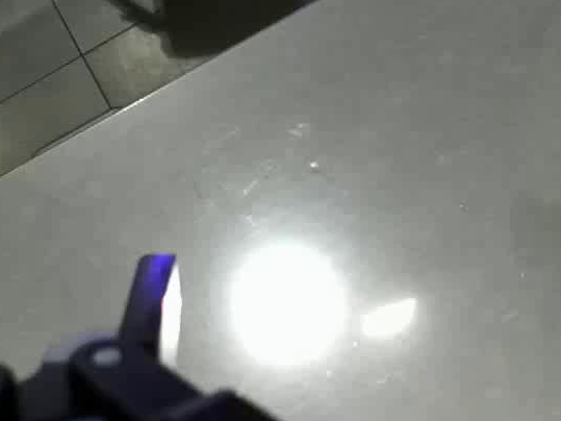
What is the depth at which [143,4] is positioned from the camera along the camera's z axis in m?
1.424

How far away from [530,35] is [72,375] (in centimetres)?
42.9

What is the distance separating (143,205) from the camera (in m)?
0.515

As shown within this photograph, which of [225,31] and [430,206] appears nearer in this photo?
[430,206]

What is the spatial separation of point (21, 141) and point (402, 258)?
3.764 ft

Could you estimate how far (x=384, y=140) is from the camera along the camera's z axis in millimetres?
494

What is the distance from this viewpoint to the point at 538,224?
1.619 feet

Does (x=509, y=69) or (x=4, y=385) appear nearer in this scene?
(x=4, y=385)

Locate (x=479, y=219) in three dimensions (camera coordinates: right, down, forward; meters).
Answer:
(0.127, 0.006, 0.496)

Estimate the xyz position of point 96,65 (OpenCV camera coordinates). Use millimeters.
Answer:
(-353, -278, 1445)

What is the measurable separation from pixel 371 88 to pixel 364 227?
0.297ft

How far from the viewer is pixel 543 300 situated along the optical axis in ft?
1.642

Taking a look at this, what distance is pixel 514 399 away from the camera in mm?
511

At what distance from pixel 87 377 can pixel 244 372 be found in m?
0.427

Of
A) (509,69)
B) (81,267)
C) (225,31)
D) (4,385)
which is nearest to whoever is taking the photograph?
(4,385)

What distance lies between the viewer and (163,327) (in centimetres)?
12.8

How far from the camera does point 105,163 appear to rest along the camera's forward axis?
51.3 centimetres

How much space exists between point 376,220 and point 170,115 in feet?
0.500

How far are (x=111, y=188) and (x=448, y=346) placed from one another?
0.248 m

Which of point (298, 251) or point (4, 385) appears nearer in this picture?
point (4, 385)

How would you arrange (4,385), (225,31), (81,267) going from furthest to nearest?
(225,31), (81,267), (4,385)

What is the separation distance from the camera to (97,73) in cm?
144.7

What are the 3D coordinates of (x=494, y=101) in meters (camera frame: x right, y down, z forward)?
(0.134, -0.068, 0.484)
